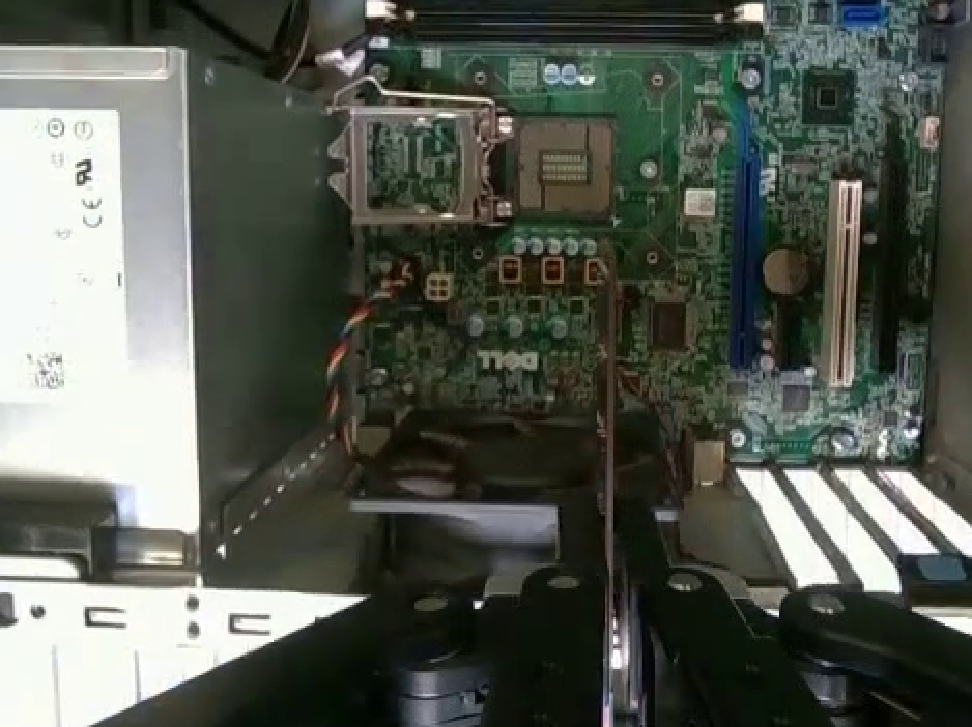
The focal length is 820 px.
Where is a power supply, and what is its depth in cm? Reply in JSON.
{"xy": [40, 284], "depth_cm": 21.8}
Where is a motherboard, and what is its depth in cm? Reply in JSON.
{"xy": [568, 179], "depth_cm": 35.0}
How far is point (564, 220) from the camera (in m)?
0.352
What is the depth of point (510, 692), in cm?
8.4
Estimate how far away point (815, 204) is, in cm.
34.8
